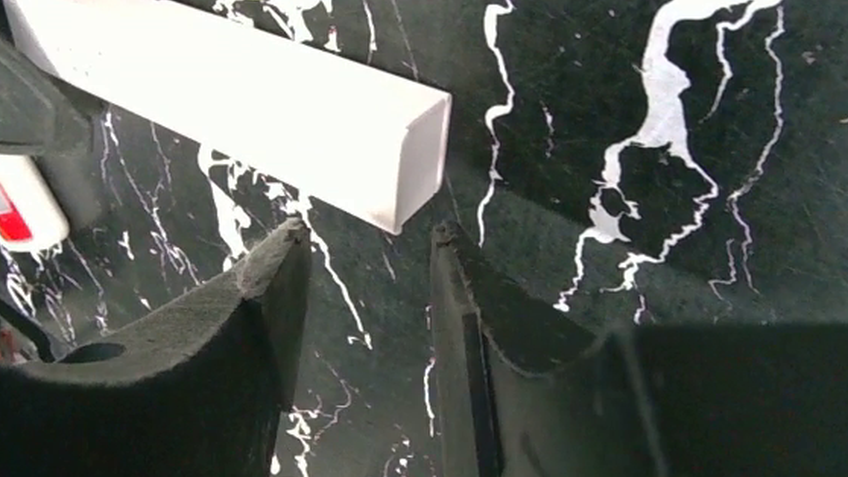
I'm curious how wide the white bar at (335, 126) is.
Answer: About 3.5 centimetres across.
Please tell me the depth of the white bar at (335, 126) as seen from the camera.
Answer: It's about 14.8 centimetres away.
